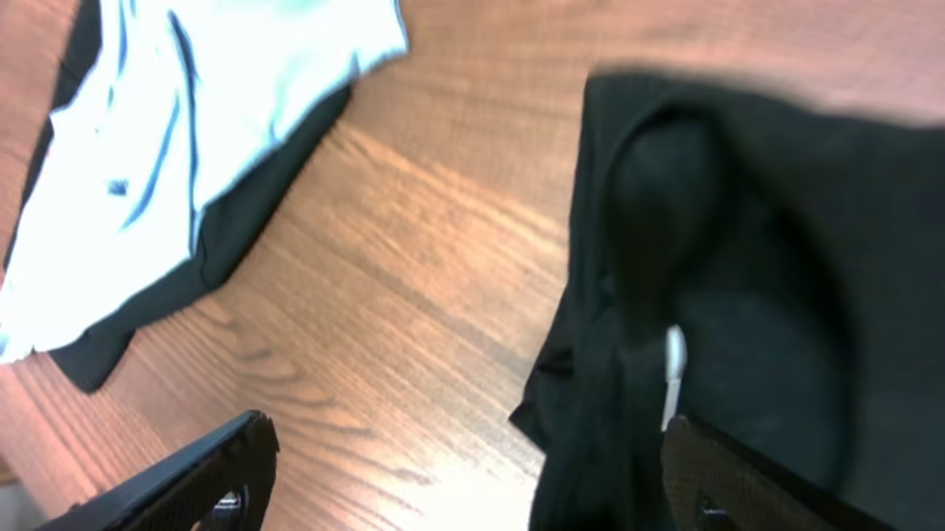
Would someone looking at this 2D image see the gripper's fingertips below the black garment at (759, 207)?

Yes

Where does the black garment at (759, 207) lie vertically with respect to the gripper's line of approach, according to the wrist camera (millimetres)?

Up 3 mm

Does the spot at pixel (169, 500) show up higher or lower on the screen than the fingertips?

Lower

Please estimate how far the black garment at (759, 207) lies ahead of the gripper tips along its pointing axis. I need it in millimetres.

Approximately 141 mm

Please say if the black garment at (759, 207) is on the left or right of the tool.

Right

